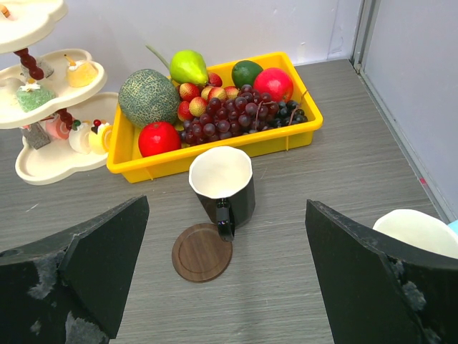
Prompt: In a photo editor, should I drag the black mug seen at [222, 182] left or right to bring it horizontally closer to the white mug seen at [416, 228]?
A) left
B) right
Response: B

Prompt: Imagine wiping the image blank with a sideways stroke beginning at the right border. Does the white mug seen at [416, 228] vanish ahead of the centre point?
A) yes
B) no
Response: A

Prompt: If you covered the half of the photo that does show the part of the yellow fruit tray seen at [123, 146], which half would stay visible, left or right?
A) left
B) right
Response: B

